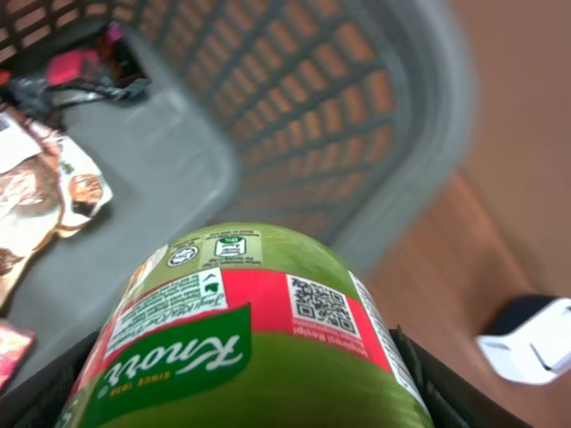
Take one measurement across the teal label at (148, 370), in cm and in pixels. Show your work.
Real size ≈ 2.7 cm
Edges: (94, 389), (249, 338)
Apparent size = sqrt((249 - 94)^2 + (389 - 338)^2) = 163 px
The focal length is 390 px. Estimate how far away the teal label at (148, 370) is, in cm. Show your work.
Depth = focal length * real size / apparent size = 390 * 2.7 / 163 = 6.5 cm
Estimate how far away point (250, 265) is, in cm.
7.9
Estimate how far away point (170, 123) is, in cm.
40.6
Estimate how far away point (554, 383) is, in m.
0.626
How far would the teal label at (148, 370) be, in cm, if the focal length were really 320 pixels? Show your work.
Depth = focal length * real size / apparent size = 320 * 2.7 / 163 = 5.3 cm
